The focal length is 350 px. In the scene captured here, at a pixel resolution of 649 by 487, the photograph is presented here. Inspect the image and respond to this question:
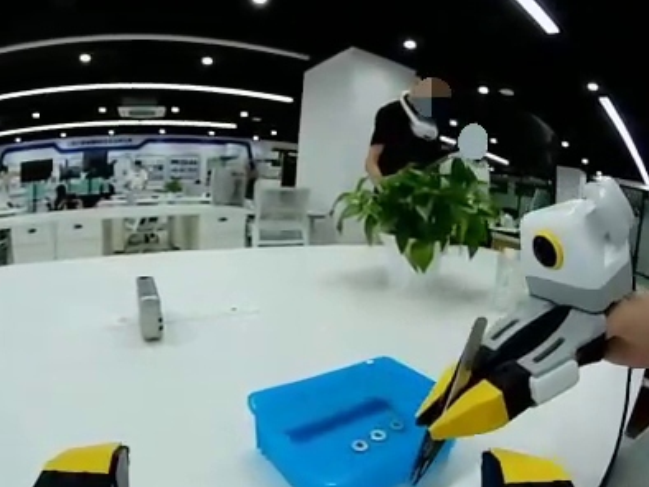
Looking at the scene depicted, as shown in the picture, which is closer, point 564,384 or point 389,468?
point 564,384

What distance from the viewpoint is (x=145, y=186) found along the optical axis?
4731 mm

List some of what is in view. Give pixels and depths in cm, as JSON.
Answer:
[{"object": "tweezers", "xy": [473, 346], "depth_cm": 18.6}, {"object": "potted plant", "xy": [422, 208], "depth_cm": 70.1}]

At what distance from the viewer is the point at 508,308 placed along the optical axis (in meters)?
0.694

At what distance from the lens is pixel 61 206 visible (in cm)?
404.7

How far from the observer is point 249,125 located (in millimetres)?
5160

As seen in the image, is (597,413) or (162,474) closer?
(162,474)

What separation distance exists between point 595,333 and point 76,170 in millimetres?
5873

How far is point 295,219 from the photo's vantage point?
3.059 metres

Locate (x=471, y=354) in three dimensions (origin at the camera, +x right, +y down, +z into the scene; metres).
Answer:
(0.089, 0.064, 0.187)

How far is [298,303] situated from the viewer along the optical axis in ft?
2.184

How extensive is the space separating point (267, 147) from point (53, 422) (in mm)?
5471

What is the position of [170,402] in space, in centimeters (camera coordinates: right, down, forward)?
(-16.2, 16.4, 31.2)

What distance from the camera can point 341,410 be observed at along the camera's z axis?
0.317 metres

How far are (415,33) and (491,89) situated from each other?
1.405m

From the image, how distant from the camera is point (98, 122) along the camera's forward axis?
4.489m

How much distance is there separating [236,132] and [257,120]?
0.378 meters

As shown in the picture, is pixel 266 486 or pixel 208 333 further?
pixel 208 333
